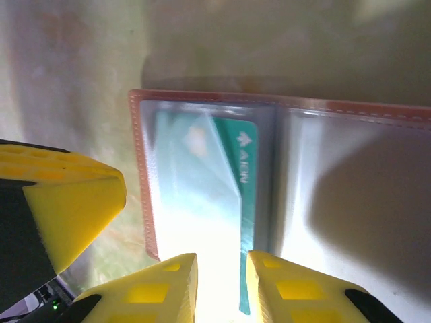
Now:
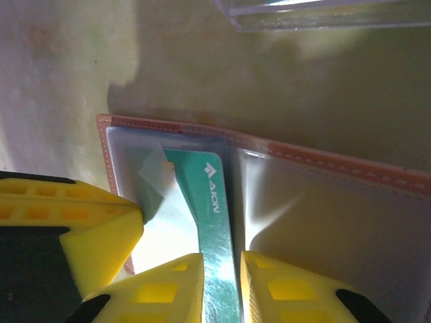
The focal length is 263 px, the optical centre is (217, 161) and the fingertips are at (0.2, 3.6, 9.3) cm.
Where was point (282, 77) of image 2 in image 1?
[342, 33]
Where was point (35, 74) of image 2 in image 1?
[62, 50]
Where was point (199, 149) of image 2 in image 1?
[239, 117]
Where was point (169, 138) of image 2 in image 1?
[207, 109]
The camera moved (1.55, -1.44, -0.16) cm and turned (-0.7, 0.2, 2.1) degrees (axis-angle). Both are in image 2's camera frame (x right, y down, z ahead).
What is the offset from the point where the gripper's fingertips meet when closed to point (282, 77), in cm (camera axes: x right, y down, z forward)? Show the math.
In image 1: (342, 33)
Lens distortion: small
Without the rotation = (342, 33) rotated by (0.7, -0.2, -2.1) degrees = (337, 25)
Parallax in x = 337 - 282 = 55 px
Pixels from centre = 337 - 217 = 120 px
Depth = (focal length · move right - pixels from centre · move ahead) / parallax = (263 · 1.55 - 120 · (-0.16)) / 55 = (407.65 - (-19.2)) / 55 = 426.85 / 55 = 7.8 cm
Right of the camera = (x - centre x) · depth / focal length = (282 - 217) · 7.8 / 263 = 1.9 cm
Down from the camera = (y - centre y) · depth / focal length = (77 - 161) · 7.8 / 263 = -2.5 cm
From the fingertips = (right, down, depth) - fingertips = (1.9, -2.5, 7.8) - (0.2, 3.6, 9.3) = (1.7, -6.1, -1.5) cm
Between the fingers? no
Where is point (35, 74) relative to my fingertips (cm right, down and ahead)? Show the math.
In image 1: (62, 50)
Lens distortion: small
Without the rotation = (62, 50) rotated by (0.7, -0.2, -2.1) degrees = (56, 52)
Parallax in y = 52 - 74 = -22 px
Pixels from centre = 52 - 161 = -109 px
Depth = (focal length · move down - pixels from centre · move ahead) / parallax = (263 · (-1.44) - (-109) · (-0.16)) / (-22) = (-378.72 - 17.44) / (-22) = -396.16 / (-22) = 18.0 cm
Right of the camera ≈ -12.6 cm
Down from the camera ≈ -6.1 cm
From the fingertips = (right, down, depth) - fingertips = (-12.6, -6.1, 18.0) - (0.2, 3.6, 9.3) = (-12.8, -9.7, 8.7) cm
Between the fingers? no
